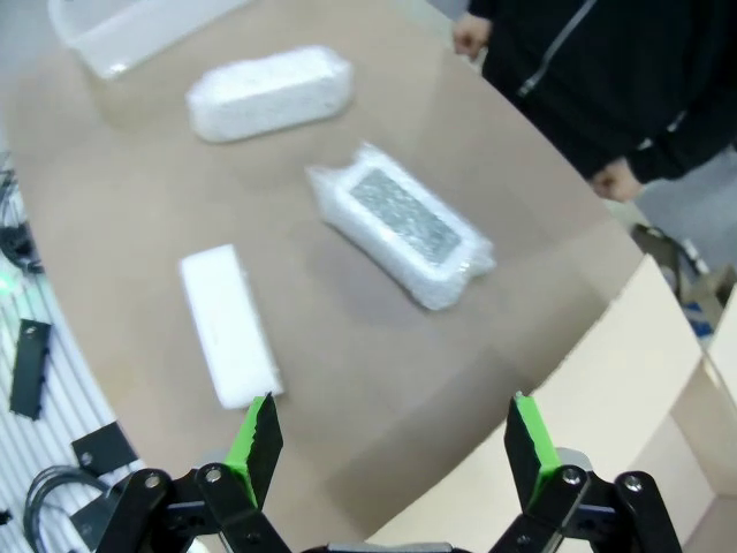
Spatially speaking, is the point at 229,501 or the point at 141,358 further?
the point at 141,358

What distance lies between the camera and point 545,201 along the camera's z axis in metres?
0.459

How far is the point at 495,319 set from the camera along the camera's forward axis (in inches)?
16.30

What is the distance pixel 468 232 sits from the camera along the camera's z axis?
15.00 inches

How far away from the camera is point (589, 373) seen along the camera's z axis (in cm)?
27.7

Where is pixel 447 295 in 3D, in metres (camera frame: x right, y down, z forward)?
(0.071, 0.007, 0.372)

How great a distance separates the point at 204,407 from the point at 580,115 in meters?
0.611

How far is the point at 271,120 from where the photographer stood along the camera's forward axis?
0.426 metres

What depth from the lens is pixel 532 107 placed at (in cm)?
58.0

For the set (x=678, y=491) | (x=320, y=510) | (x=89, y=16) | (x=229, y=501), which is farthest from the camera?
(x=89, y=16)

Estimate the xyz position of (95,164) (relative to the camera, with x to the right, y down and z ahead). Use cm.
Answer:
(-33.9, -15.3, 42.3)

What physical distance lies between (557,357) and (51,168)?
0.658m

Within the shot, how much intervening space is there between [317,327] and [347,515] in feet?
0.600

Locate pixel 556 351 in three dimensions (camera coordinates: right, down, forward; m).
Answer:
(0.200, 0.068, 0.410)

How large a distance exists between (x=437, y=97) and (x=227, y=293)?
0.354 metres

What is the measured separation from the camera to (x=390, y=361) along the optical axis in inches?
15.52

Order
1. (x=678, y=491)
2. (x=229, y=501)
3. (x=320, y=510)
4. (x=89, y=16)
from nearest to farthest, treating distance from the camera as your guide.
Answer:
(x=229, y=501) < (x=320, y=510) < (x=678, y=491) < (x=89, y=16)

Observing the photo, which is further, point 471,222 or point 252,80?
point 471,222

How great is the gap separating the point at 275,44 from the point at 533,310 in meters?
0.469

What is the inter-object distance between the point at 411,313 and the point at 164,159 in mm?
332

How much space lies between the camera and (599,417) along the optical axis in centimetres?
27.5

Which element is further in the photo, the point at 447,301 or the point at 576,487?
the point at 447,301

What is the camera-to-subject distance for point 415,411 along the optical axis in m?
0.383
